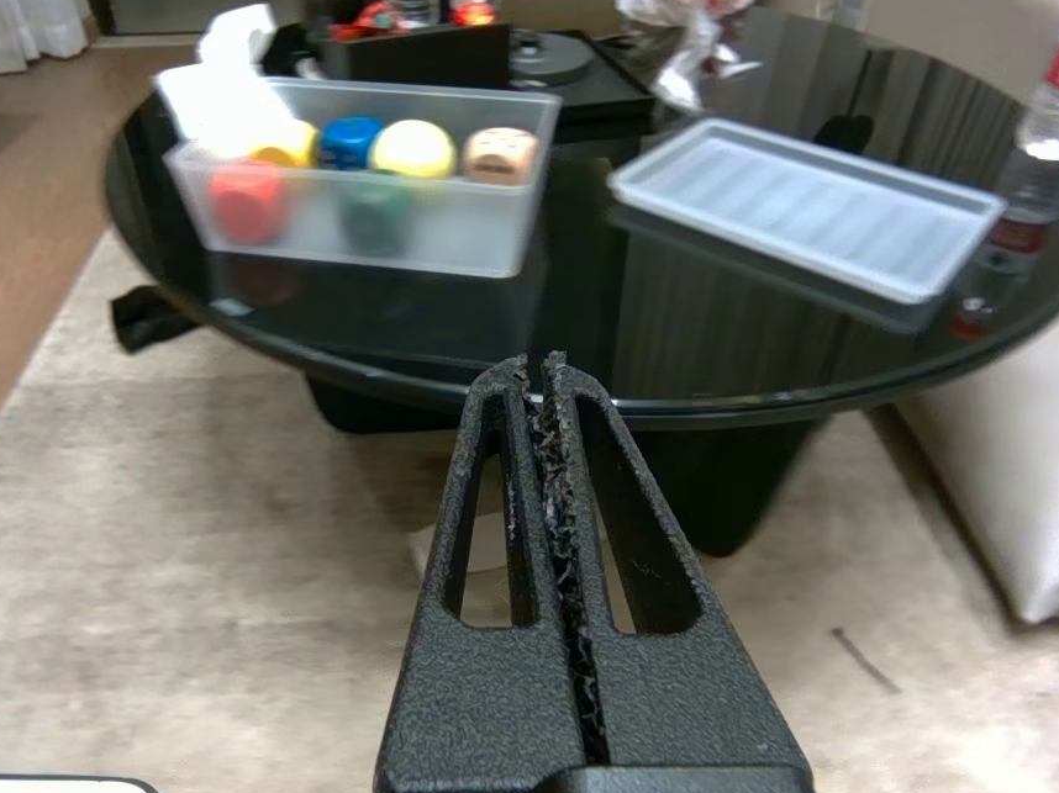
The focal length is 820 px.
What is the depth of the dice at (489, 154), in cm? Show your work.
Actual size ≈ 5.5 cm
Edges: (463, 151), (533, 159)
Apparent size = √((533 - 463)² + (159 - 151)²) = 70 px
Distance from the camera = focal length × actual size / apparent size = 820 × 5.5 / 70 = 64.4 cm
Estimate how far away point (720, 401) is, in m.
0.492
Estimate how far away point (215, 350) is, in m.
1.202
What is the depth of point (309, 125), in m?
0.691
